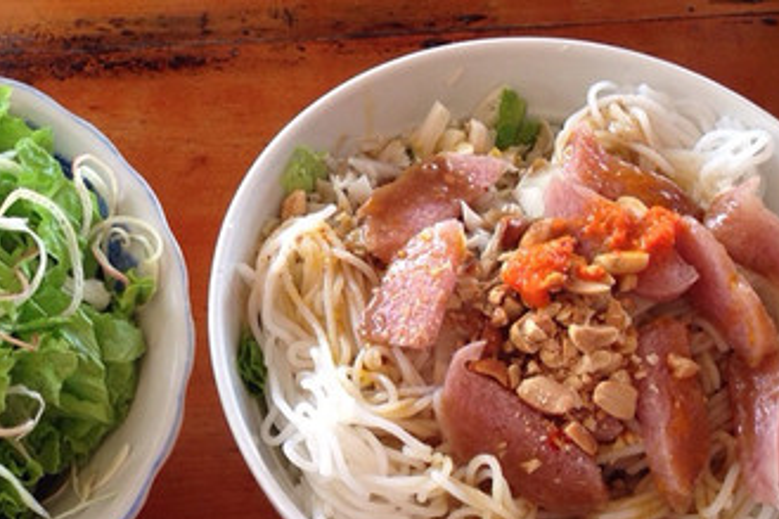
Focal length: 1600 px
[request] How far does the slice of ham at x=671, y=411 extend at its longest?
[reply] 50 millimetres.
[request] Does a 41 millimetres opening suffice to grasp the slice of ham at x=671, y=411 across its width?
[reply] Yes.
